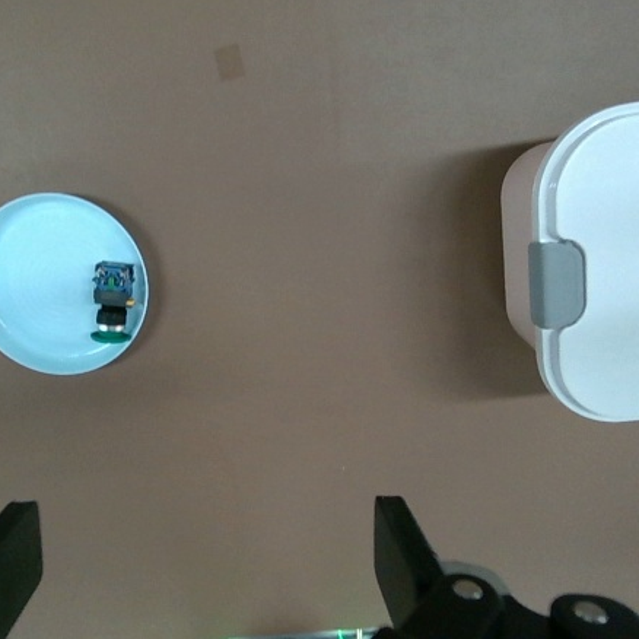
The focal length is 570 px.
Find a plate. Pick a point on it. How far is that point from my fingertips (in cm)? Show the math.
Where the fingertips would meet: at (211, 508), depth ≈ 16.4 cm
Plate: at (35, 251), depth ≈ 57.2 cm
Forward = object depth − fingertip depth = 57.2 − 16.4 = 40.8 cm
Right of the fingertips ≈ -20.4 cm
Down from the fingertips ≈ -10.6 cm
Distance = √(forward² + right² + down²) = √(40.8² + (-20.4)² + (-10.6)²) = 46.8 cm
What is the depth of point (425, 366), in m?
0.584
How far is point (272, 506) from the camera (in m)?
0.626
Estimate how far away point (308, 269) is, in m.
0.567
